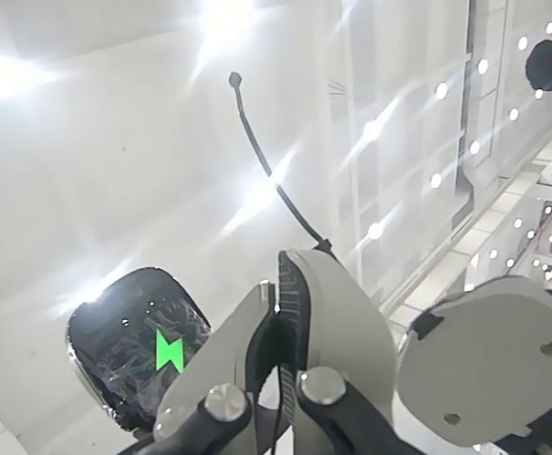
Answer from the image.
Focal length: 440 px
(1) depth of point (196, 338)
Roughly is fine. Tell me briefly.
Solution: The depth at point (196, 338) is 0.49 m.
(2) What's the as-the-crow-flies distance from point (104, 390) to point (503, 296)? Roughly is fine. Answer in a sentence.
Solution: In the real scene, point (104, 390) and point (503, 296) are separated by 0.43 m, point to point.
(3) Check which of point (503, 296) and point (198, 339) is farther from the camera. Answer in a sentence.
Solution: In terms of distance to the camera, between point (503, 296) and point (198, 339) the larger belongs to point (198, 339).
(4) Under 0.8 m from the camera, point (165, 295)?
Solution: Yep.
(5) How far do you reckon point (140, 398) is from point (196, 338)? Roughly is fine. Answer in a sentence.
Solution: The segment joining point (140, 398) and point (196, 338) has a length of 0.09 m.
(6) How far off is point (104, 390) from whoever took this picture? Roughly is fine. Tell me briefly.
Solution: The photo places point (104, 390) at a depth of 0.44 m.
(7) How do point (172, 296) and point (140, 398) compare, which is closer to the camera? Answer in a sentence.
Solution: Out of point (172, 296) and point (140, 398), closest to the camera is point (140, 398).
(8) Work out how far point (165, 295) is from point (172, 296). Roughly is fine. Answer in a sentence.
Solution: The actual distance between point (165, 295) and point (172, 296) is close to 0.01 m.
